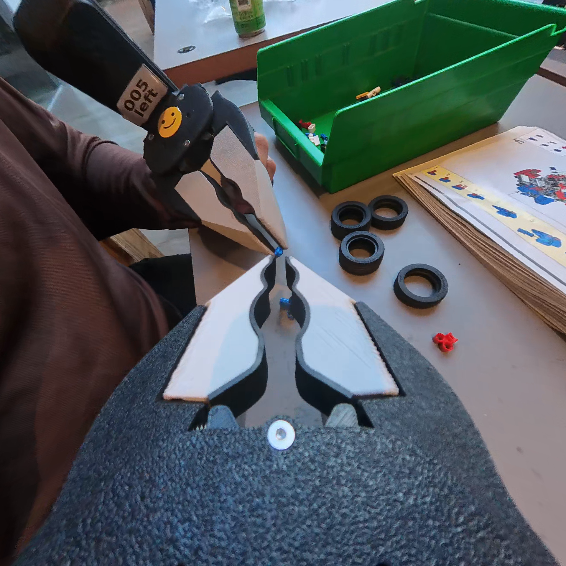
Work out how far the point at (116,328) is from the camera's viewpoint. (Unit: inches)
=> Approx. 9.3 inches
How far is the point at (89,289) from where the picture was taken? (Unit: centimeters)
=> Approx. 22.7 centimeters
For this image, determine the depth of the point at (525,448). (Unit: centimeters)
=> Approx. 16.1 centimeters
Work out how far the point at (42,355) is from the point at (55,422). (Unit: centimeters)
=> Approx. 5.2 centimeters
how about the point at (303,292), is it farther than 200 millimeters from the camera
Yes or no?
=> No
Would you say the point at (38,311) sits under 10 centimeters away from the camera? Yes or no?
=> No
